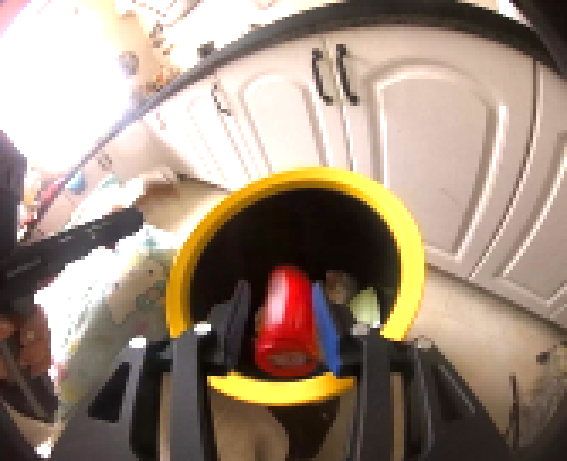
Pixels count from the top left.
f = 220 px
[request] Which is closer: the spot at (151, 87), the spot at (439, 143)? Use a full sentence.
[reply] Comparing how far the spot at (151, 87) and the spot at (439, 143) are from the camera, the nearer is the spot at (439, 143).
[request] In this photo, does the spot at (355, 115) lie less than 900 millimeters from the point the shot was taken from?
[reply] Yes
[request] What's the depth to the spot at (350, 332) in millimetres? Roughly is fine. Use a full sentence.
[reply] Looking through the camera, the spot at (350, 332) is about 75 millimeters away.
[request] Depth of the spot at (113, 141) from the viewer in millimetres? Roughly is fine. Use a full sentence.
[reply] The photo places the spot at (113, 141) at a depth of 1190 millimeters.
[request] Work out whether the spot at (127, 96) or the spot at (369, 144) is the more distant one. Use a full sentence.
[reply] Of the spot at (127, 96) and the spot at (369, 144), the more remote from the camera is the spot at (127, 96).
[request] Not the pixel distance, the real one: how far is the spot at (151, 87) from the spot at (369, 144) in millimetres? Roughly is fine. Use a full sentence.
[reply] The Euclidean distance from the spot at (151, 87) to the spot at (369, 144) measures 2218 millimeters.
